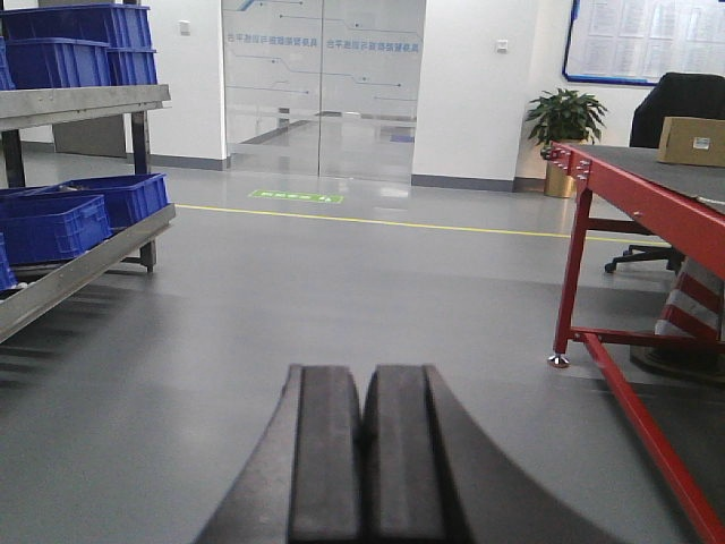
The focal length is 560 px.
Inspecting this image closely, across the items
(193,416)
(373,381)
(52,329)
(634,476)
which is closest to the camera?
(373,381)

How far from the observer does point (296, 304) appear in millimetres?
2528

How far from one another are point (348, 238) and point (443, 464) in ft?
11.343

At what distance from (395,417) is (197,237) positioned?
3486 millimetres

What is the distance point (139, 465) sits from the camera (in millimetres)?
1504

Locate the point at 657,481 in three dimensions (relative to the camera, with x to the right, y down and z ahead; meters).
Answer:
(0.807, 0.614, 1.523)

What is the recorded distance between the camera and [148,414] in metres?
1.716

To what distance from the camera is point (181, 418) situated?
170.0 centimetres

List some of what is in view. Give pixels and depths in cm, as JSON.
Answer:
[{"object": "package", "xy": [692, 141], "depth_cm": 185.6}, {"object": "table", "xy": [634, 187], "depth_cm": 151.8}]

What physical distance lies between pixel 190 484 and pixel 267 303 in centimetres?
114.3

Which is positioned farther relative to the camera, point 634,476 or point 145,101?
point 145,101

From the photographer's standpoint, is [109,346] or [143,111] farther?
[143,111]

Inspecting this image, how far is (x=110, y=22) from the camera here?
211.0 cm

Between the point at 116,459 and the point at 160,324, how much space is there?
0.814m

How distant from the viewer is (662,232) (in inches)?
51.17

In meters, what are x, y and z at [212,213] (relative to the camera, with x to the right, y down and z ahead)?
(-1.055, -0.298, 3.959)

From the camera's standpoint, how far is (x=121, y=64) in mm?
2152

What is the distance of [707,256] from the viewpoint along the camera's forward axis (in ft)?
3.614
